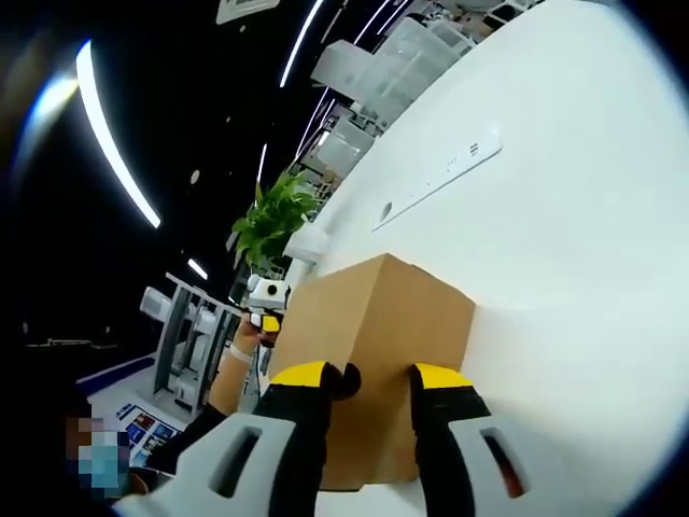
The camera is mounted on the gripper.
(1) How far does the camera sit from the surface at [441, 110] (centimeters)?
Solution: 40.3 centimeters
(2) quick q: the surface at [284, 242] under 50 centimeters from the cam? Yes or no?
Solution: No
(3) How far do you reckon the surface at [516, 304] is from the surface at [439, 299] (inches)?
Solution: 2.4 inches
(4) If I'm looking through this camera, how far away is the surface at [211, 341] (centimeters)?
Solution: 193.5 centimeters
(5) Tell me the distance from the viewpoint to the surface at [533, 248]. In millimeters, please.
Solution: 133 millimeters
